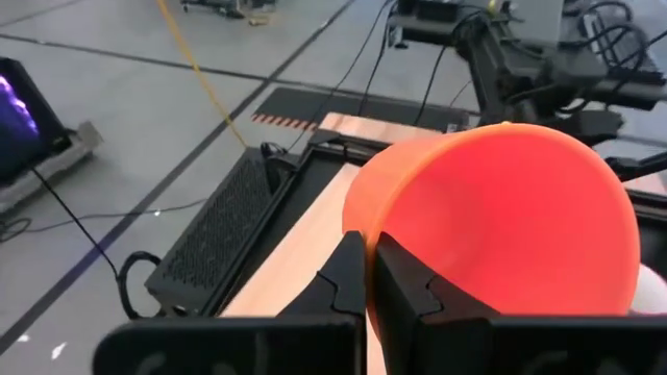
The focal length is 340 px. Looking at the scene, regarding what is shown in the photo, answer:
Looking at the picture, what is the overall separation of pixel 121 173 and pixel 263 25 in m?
2.372

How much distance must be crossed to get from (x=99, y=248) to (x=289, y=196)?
1.392m

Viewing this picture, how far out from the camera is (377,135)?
823 mm

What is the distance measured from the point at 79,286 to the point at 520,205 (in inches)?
71.06

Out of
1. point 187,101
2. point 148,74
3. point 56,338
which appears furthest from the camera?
point 148,74

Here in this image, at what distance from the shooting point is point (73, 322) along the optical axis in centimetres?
132.5

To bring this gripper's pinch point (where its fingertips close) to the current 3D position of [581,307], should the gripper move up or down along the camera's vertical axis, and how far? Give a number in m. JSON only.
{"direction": "down", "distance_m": 0.022}

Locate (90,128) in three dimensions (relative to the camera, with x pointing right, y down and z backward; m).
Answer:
(-1.480, -0.375, -2.007)

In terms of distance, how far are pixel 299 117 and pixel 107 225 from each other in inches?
51.89

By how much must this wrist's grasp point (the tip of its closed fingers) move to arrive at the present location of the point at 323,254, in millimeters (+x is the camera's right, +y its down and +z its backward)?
(-25, 58, -298)

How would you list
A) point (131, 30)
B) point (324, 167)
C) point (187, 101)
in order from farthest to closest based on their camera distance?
point (131, 30), point (187, 101), point (324, 167)

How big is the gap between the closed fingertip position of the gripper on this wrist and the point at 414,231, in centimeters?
5.8

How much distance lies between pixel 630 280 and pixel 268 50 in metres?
3.405

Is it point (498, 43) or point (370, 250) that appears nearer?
point (370, 250)

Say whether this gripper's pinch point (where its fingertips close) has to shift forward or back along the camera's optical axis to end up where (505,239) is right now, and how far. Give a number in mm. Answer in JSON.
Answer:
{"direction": "forward", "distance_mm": 35}

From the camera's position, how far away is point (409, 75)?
273.1cm

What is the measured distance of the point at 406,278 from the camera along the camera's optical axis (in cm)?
7.2

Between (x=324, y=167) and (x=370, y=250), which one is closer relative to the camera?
(x=370, y=250)

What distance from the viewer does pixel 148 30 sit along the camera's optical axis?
3492 mm

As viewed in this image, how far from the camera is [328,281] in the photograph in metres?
0.070

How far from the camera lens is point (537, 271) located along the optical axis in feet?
0.437

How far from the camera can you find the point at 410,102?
245.4 centimetres

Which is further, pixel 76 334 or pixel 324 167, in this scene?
pixel 76 334

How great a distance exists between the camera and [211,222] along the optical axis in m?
0.979

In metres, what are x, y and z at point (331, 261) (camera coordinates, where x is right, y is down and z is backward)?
(-0.001, 0.017, -0.081)

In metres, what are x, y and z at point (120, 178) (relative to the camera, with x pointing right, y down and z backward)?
(-1.257, -0.072, -1.948)

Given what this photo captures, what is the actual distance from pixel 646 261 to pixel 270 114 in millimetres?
2196
